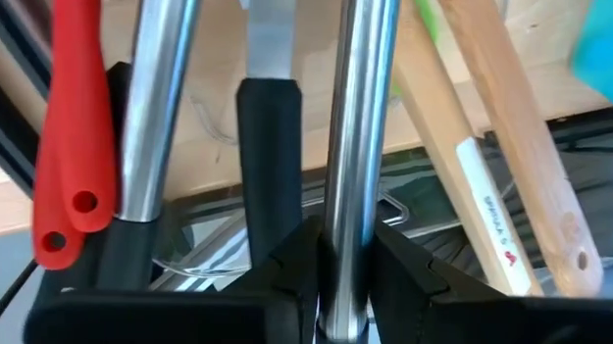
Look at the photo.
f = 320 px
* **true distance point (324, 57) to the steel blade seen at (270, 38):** 10.2 cm
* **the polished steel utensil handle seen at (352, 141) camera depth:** 8.0 cm
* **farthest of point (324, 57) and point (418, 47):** point (324, 57)
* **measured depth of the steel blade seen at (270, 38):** 11.9 cm
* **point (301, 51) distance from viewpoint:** 21.0 cm
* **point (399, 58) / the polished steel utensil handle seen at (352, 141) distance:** 6.4 cm
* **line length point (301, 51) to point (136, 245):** 15.3 cm
